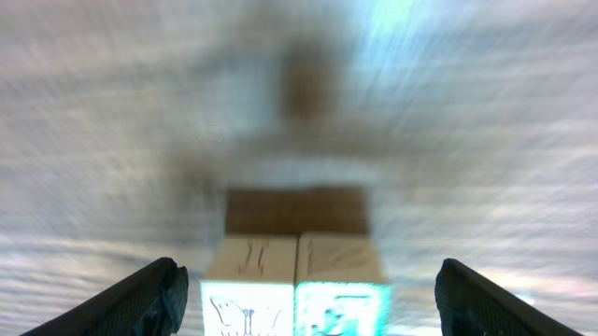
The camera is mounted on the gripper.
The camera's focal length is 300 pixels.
Question: At what distance from the camera does pixel column 71, row 73 appear?
Answer: 11.2 cm

Question: distance camera pixel column 240, row 264
Answer: 11.3 cm

Question: Depth check: which is nearer the camera, pixel column 512, row 132 or pixel column 416, row 298?
Answer: Pixel column 512, row 132

Question: In this picture, how far from the camera is pixel column 395, row 198?
Answer: 12.1 cm

Question: distance from camera to pixel column 480, row 45?
Answer: 10.4 cm

Question: i need the depth for pixel column 438, row 173
Answer: 11.8 cm

